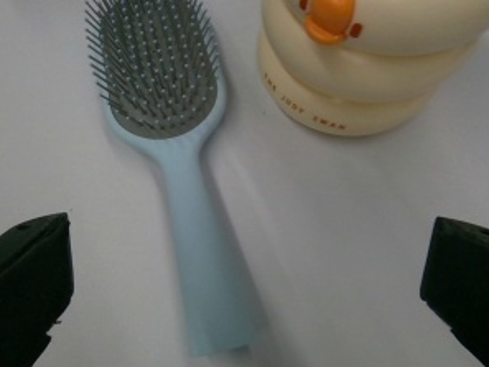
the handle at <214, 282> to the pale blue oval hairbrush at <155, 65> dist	12.2 centimeters.
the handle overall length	10.1 centimeters.
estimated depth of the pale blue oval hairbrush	19.8 centimeters.
